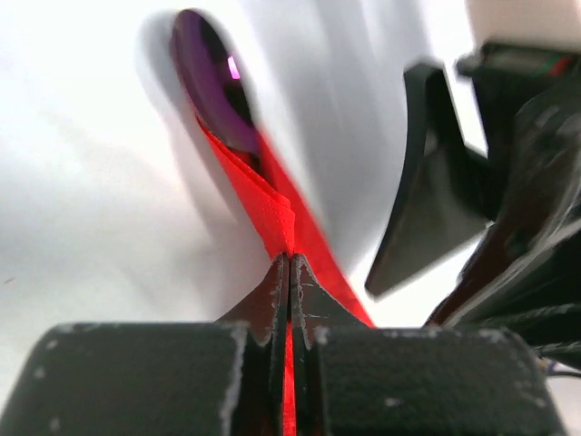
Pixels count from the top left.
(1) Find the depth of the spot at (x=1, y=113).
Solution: In camera coordinates, the spot at (x=1, y=113) has a depth of 110 millimetres.
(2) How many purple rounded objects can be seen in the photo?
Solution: Just one
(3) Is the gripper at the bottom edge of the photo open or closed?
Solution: The gripper is closed, with its fingertips together.
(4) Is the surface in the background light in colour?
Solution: Yes, it is whitish
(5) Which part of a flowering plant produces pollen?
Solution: The anther, which is part of the stamen, produces pollen.
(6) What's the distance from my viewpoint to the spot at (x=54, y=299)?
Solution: The estimated depth of the spot at (x=54, y=299) from the camera is 126 millimetres.
